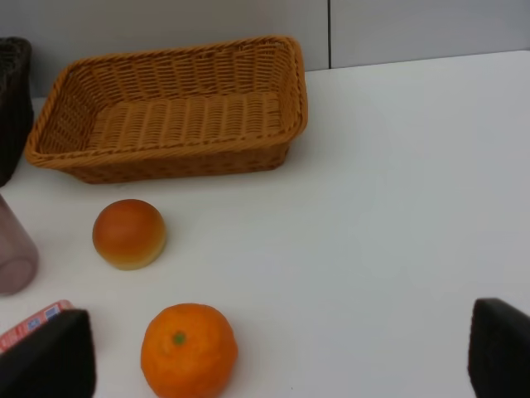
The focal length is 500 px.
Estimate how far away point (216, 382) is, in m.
0.359
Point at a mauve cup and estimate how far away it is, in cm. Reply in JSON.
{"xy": [12, 252], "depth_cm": 45.3}
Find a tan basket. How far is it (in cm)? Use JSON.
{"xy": [169, 109], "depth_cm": 63.7}
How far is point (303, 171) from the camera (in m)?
0.544
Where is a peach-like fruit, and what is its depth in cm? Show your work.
Pixel: (129, 233)
Endpoints: (104, 259), (156, 208)
Size in the image = sqrt((156 - 104)^2 + (259 - 208)^2) = 73 px
Actual size: about 6.6 cm
Depth = focal length * actual size / size in the image = 500 * 6.6 / 73 = 45.2 cm
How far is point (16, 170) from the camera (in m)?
0.605
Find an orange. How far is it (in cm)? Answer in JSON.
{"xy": [188, 350], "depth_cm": 35.7}
